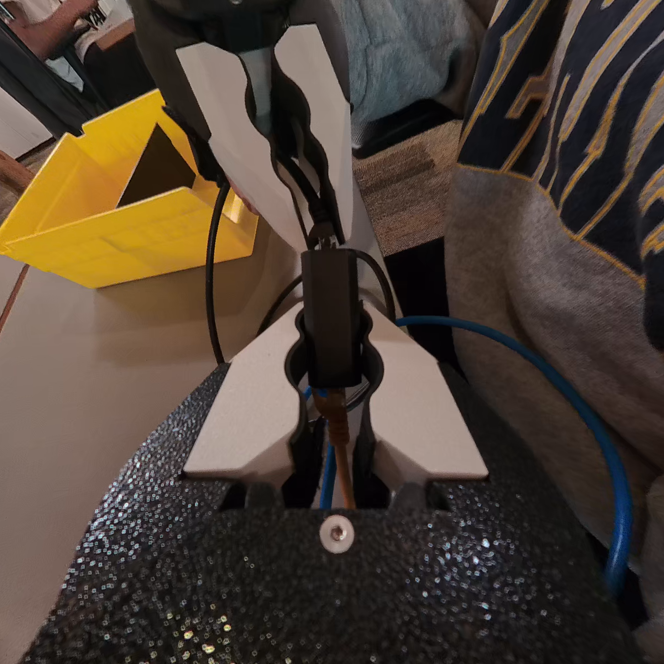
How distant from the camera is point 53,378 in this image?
14.01 inches

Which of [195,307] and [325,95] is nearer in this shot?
[325,95]

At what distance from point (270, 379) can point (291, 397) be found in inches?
0.42

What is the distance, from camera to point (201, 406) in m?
0.078

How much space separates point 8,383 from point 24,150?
4.651 m

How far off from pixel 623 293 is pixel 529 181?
0.329 ft

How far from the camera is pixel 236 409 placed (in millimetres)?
77

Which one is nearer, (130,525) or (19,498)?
(130,525)

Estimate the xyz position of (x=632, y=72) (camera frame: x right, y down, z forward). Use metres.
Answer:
(0.124, -0.107, 0.120)

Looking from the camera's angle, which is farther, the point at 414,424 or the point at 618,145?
the point at 618,145

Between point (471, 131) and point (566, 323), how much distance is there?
0.156m

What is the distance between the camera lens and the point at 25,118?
3024 mm

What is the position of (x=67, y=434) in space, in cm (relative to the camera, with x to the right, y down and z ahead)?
(-28.3, 11.1, 30.7)

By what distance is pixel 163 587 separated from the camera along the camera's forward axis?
0.043 meters

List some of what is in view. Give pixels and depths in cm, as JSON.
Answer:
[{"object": "black switch", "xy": [332, 318], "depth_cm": 10.5}]

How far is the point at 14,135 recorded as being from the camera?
3.122 metres

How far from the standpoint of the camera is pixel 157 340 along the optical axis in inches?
12.72

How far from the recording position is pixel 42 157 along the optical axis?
3093 millimetres
